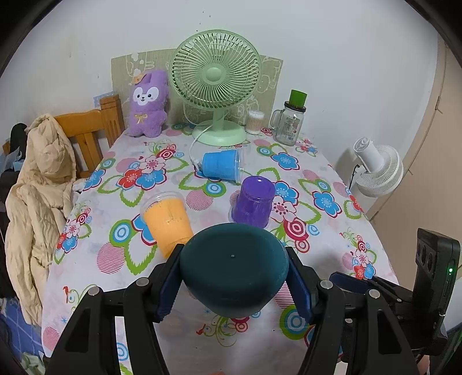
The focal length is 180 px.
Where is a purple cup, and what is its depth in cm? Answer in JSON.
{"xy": [252, 207], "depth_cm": 26.7}
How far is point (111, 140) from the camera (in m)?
0.532
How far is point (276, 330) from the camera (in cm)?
19.2
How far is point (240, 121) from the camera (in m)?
0.623
